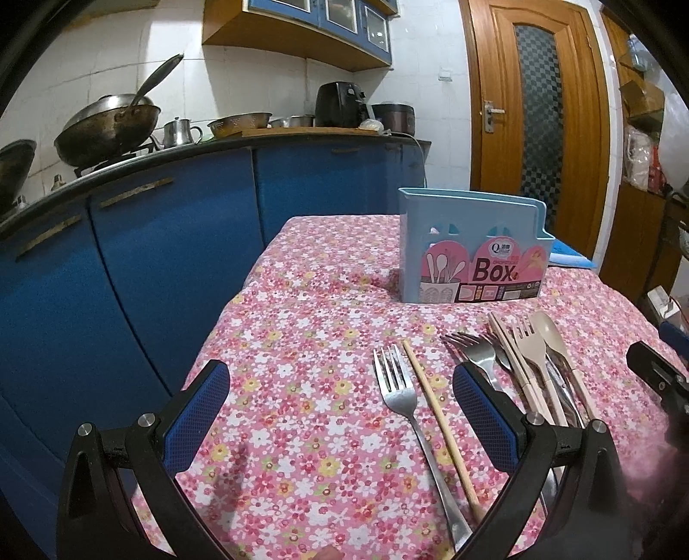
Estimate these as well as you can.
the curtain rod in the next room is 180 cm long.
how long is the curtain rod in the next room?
the curtain rod in the next room is 180 cm long.
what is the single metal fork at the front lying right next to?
a thin wooden stick
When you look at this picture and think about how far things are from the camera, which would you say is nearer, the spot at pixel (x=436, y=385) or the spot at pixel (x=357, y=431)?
spot at pixel (x=357, y=431)
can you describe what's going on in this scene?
it's a kitchen with a cloth-covered table in the foreground, where some cutlery and a plastic holder are laid out. behind it there's a counter with pots and pans, plus a closed door. a gripper's fingers reach in from the bottom of the view.
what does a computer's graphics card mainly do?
it mainly handles rendering the images and video that show up on the screen.
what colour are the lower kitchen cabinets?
the lower cabinets are blue.
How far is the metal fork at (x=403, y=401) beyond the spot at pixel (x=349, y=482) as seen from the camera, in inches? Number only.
1.9
